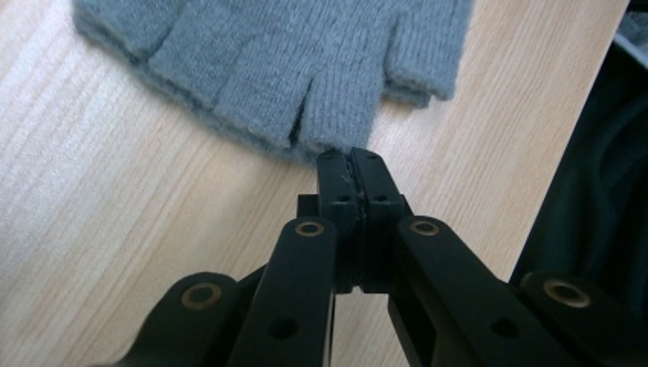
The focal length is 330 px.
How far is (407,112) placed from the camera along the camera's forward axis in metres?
0.134

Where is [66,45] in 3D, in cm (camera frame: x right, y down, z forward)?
(-8.1, -4.3, 10.3)

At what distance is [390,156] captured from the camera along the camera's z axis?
0.132 metres

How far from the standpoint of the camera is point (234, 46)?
11.0 centimetres

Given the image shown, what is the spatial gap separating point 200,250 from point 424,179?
9.0cm

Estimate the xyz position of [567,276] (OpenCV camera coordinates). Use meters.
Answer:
(0.046, 0.017, 0.062)

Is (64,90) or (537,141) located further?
(537,141)

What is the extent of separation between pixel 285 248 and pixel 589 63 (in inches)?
7.04

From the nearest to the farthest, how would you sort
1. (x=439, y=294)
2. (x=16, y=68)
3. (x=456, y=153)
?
(x=439, y=294) < (x=16, y=68) < (x=456, y=153)

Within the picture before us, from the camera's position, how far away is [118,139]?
0.351 ft

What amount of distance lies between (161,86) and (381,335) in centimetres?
12.1

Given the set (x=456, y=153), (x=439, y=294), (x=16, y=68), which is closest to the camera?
(x=439, y=294)

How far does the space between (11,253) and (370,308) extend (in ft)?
0.394

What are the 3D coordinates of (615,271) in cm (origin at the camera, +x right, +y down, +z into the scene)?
(14.9, 4.5, 16.9)

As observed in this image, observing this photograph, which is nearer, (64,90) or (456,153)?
(64,90)

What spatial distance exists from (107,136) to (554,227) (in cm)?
20.6

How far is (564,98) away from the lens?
156 mm

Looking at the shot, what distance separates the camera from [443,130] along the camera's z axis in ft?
0.455

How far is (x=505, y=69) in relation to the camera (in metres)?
0.147

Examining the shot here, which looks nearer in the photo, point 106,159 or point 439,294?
point 439,294

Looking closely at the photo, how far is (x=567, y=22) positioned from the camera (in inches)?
6.15

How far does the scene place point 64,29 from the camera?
103mm

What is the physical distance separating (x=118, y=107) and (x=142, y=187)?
0.088 feet
